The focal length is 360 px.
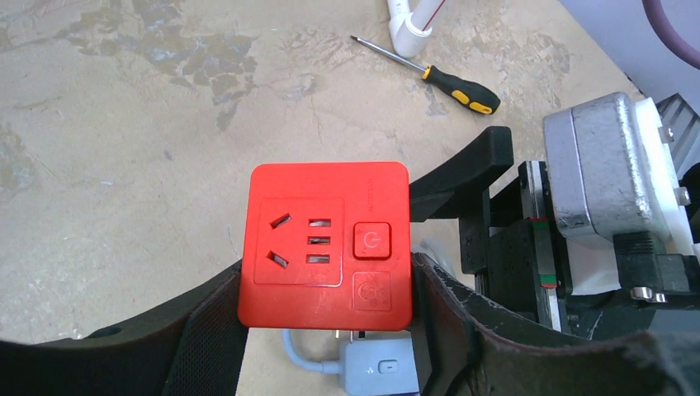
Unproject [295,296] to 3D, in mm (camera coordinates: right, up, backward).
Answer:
(-19, -31, -115)

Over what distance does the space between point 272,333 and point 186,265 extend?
94 millimetres

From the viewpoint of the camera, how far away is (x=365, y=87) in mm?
410

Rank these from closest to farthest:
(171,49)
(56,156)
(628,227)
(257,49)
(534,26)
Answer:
1. (628,227)
2. (56,156)
3. (171,49)
4. (257,49)
5. (534,26)

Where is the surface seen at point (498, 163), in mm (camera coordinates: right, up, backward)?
(65, 17, -160)

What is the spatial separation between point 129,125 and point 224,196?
10.6 centimetres

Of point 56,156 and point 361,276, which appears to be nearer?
point 361,276

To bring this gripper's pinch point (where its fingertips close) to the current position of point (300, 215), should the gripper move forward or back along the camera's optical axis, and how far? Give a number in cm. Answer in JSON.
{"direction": "back", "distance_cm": 2.7}

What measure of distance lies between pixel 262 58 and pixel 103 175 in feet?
0.629

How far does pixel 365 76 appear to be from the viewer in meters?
0.414

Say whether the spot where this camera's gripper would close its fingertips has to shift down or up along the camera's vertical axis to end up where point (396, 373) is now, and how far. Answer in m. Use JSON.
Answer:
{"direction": "down", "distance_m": 0.120}

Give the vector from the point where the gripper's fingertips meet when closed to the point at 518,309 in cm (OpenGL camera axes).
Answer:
(8.0, -2.4, -0.7)

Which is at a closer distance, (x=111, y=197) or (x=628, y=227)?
(x=628, y=227)

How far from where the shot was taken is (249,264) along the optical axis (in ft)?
0.389

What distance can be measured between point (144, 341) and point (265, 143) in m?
0.304

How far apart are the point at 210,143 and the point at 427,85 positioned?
10.39 inches

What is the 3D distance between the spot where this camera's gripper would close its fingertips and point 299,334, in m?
0.194

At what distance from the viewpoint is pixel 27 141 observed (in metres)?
0.290

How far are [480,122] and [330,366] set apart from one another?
1.097ft

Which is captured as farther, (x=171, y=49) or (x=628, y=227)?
(x=171, y=49)

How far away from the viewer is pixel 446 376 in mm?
97

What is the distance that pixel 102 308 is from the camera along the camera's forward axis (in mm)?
274

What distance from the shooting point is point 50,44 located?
317 mm

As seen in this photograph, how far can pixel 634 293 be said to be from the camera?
0.307ft

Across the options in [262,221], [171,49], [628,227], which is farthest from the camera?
[171,49]

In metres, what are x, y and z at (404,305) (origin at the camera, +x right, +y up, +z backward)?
(0.016, -0.034, -0.114)

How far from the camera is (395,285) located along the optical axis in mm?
115
